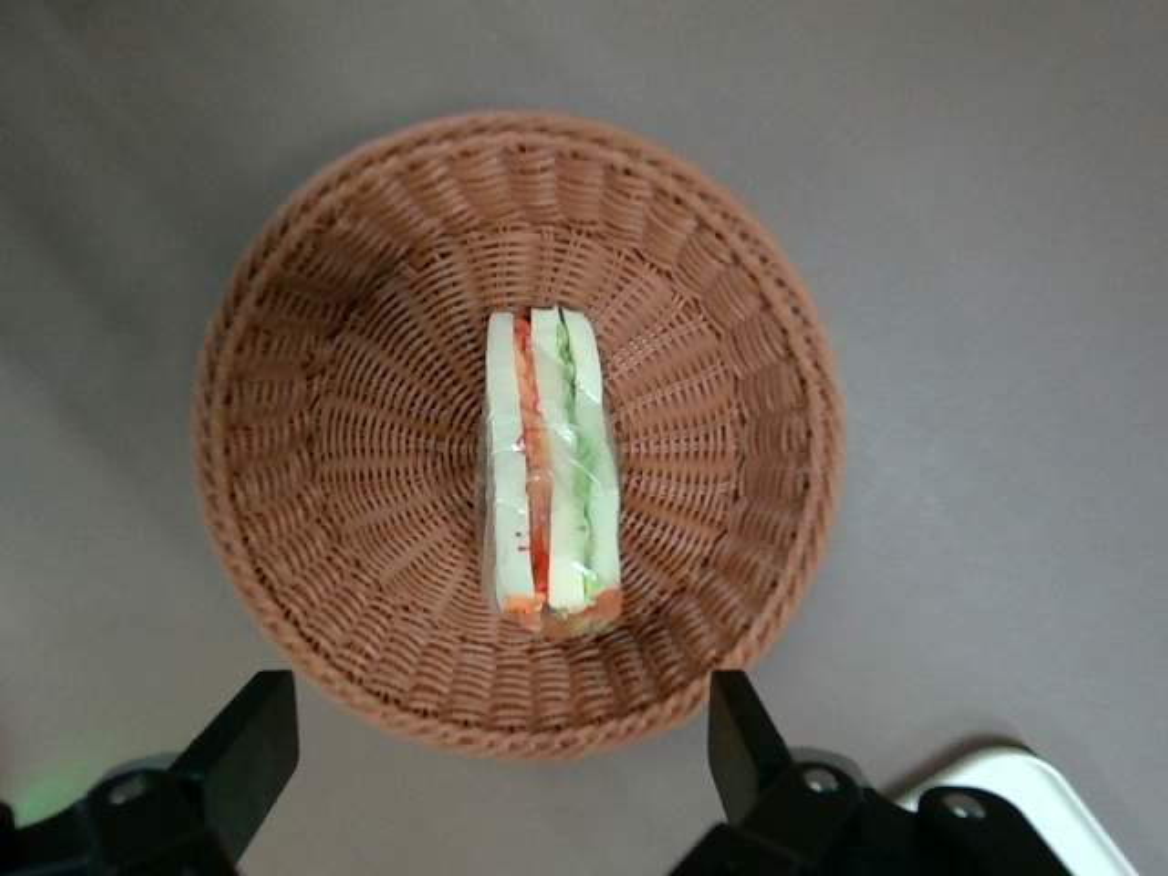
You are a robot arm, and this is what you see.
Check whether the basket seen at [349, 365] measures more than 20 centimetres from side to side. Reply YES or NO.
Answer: YES
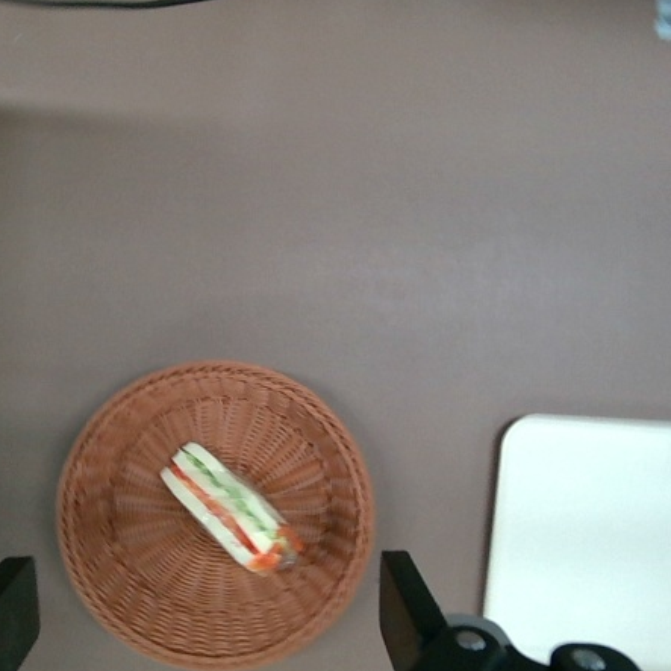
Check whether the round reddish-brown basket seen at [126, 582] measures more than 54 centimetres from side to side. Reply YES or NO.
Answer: NO
